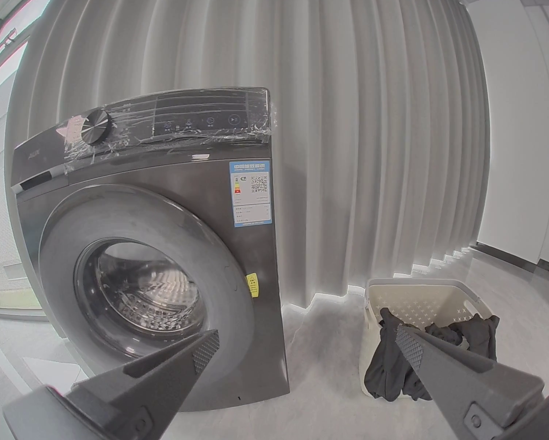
whether the surface at <369, 158> is farther from the viewer than the surface at <370, 363>
Answer yes or no.
Yes.

At what distance from the camera does the surface at <282, 245> appear?
Depth: 0.890 metres.

Is distance camera to the surface at <220, 274> smaller than 0.2 metres? Answer yes or no.
No.

Which is closer to the camera if you compare the surface at <180, 98> and the surface at <390, 219>?
The surface at <180, 98> is closer to the camera.

How far off is the surface at <399, 206> from whoever took this picture?
Approximately 0.942 metres.

Tell me the distance between the surface at <282, 245> and the surface at <399, 206>.
My estimate is 0.703 metres.

